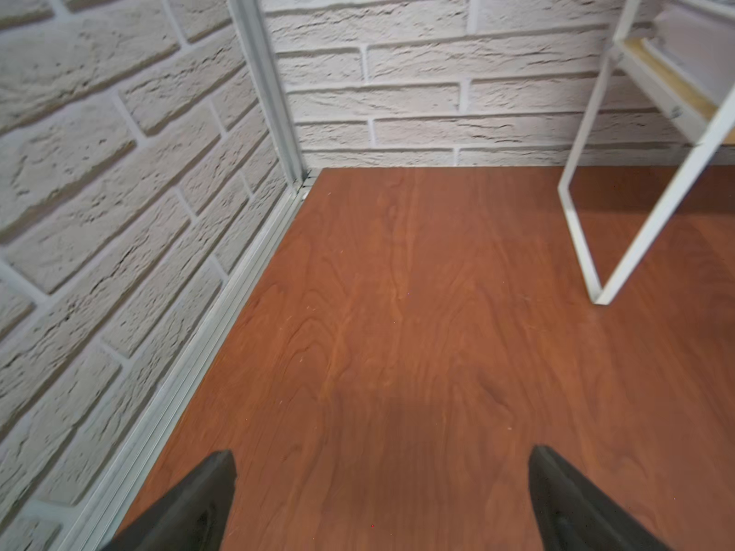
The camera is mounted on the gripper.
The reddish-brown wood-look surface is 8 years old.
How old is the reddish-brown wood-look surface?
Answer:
The reddish-brown wood-look surface is 8 years old.
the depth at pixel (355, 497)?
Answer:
22.8 cm
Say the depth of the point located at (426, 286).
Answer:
35.1 cm
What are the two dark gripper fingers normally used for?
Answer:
They are normally used for grasping and holding objects.
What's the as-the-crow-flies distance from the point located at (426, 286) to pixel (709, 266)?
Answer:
30.2 cm
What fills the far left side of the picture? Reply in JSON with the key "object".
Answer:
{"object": "a wall with a white brick pattern"}
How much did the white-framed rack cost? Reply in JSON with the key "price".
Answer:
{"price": "cannot tell from the photo"}
